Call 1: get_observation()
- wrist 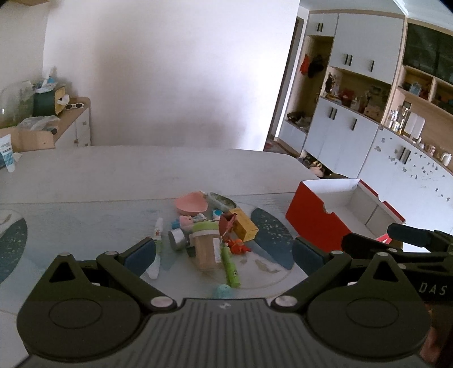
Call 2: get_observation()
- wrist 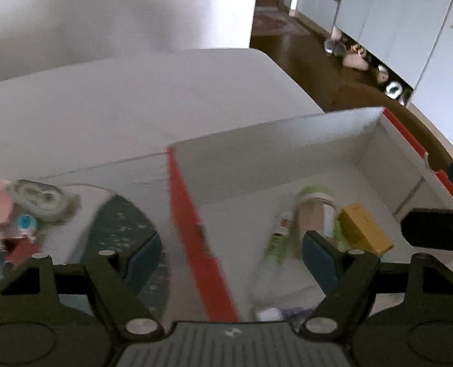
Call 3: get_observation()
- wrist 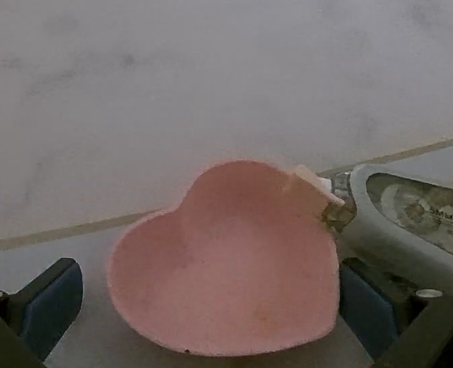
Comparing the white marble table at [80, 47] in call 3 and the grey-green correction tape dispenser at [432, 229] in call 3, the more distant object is the white marble table.
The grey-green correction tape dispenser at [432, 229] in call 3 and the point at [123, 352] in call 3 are 10.8 centimetres apart.
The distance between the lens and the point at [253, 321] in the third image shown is 13.3 centimetres.
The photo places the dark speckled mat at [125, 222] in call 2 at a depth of 32.2 centimetres.
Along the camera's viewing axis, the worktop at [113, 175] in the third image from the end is 47.5 centimetres out.
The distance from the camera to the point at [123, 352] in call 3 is 14.5 centimetres.
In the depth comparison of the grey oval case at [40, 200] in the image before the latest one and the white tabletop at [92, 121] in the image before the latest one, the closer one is the grey oval case.
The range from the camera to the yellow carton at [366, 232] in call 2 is 30.3 centimetres.
